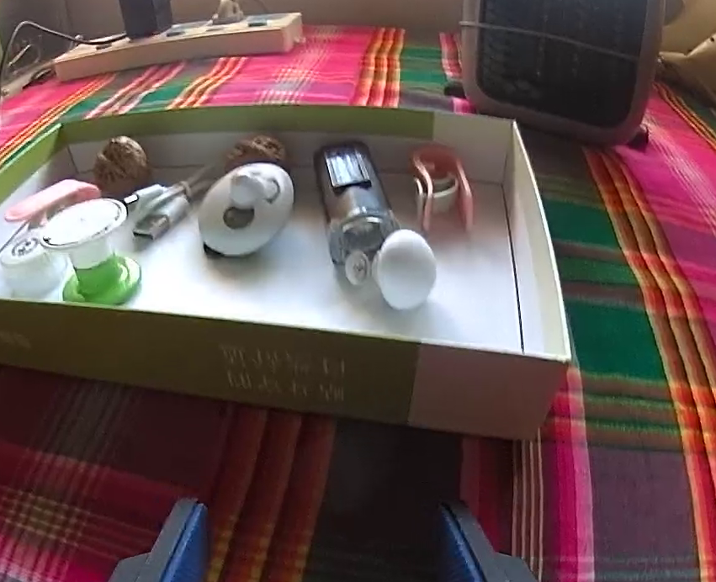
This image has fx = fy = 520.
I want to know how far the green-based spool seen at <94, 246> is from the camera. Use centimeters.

Around 16.6 centimeters

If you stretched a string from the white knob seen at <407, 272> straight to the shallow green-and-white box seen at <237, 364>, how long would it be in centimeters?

Around 6.3 centimeters

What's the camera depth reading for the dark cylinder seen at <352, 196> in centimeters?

Around 19.3 centimeters

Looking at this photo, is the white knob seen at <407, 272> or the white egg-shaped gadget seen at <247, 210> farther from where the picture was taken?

The white egg-shaped gadget

